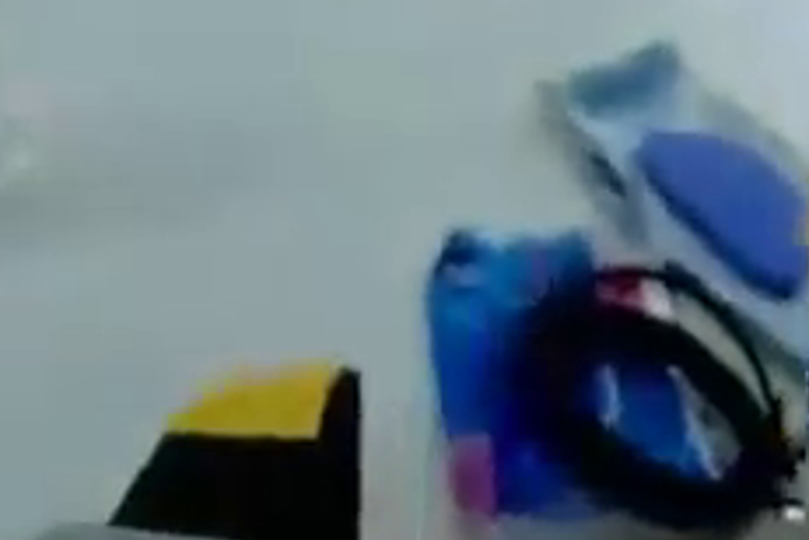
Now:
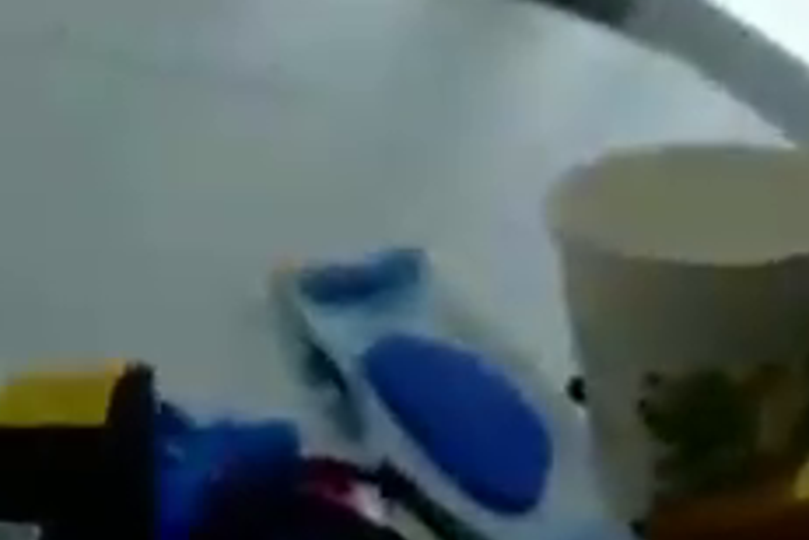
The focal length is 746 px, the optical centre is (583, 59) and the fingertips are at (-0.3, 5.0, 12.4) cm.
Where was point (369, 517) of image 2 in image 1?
[657, 316]
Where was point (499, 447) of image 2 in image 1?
[770, 233]
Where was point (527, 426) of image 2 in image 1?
[793, 208]
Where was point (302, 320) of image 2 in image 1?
[576, 129]
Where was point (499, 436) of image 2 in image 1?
[769, 222]
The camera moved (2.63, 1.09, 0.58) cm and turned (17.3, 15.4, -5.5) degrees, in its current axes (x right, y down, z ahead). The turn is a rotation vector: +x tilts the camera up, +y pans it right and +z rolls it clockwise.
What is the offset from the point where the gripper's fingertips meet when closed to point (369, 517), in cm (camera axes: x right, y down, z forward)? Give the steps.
Match in image 1: (657, 316)
Lens distortion: too large to triangulate
Estimated depth ≈ 23.5 cm
Right of the camera ≈ -8.1 cm
Down from the camera ≈ 17.3 cm
Offset = (right, down, depth) - fingertips = (-8.1, 17.3, 23.5) - (-0.3, 5.0, 12.4) = (-7.8, 12.3, 11.1) cm
Between the fingers? no
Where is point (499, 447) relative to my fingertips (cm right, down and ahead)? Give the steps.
Match in image 1: (770, 233)
Lens distortion: too large to triangulate
Estimated depth ≈ 31.7 cm
Right of the camera ≈ -4.0 cm
Down from the camera ≈ 18.3 cm
Offset = (right, down, depth) - fingertips = (-4.0, 18.3, 31.7) - (-0.3, 5.0, 12.4) = (-3.7, 13.3, 19.3) cm
Between the fingers? no
